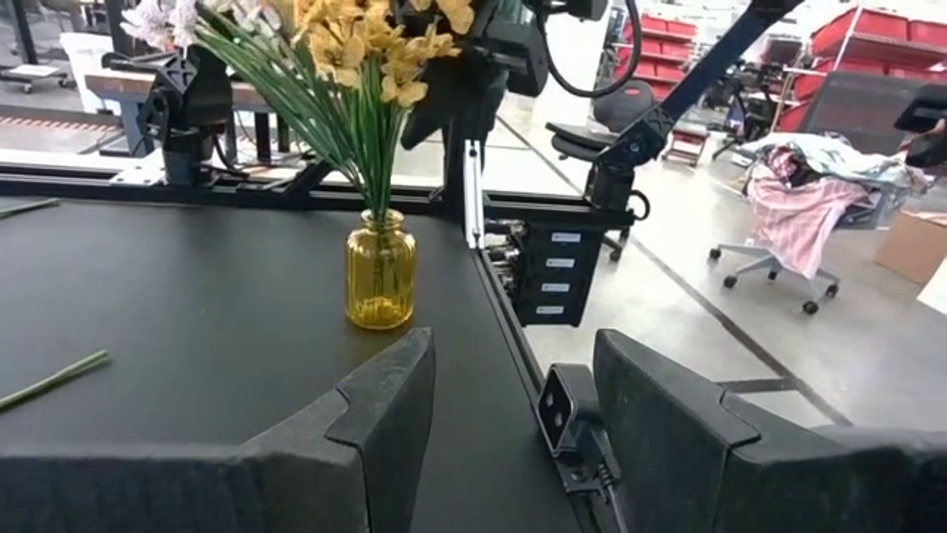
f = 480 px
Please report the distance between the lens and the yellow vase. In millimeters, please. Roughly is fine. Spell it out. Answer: three hundred ninety-five millimetres
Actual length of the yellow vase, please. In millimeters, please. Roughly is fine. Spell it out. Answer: ninety-three millimetres
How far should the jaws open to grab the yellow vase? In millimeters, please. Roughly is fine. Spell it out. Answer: fifty-eight millimetres
